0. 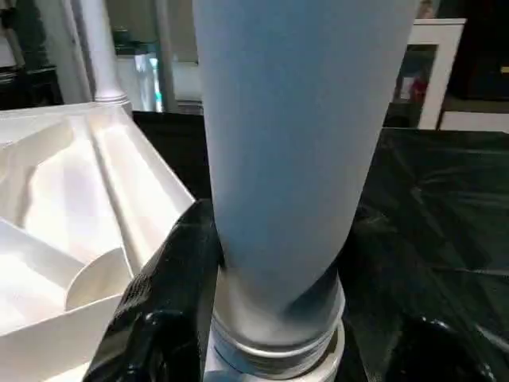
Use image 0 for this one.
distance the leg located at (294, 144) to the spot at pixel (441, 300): 44 mm.
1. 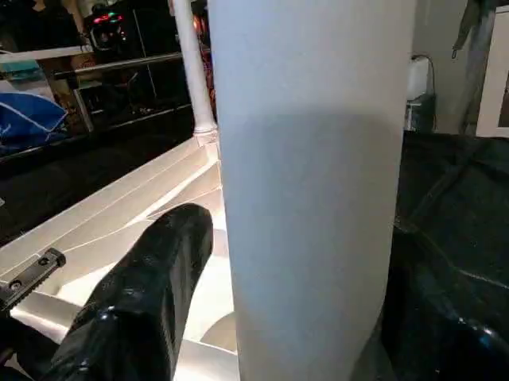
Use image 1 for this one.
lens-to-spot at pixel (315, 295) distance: 63 mm.
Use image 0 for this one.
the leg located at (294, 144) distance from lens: 63 mm.
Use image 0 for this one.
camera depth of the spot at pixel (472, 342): 56 mm.
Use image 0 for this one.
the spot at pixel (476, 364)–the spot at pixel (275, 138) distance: 53 mm.
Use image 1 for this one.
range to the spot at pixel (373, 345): 71 mm.
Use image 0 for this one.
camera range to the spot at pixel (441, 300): 64 mm.
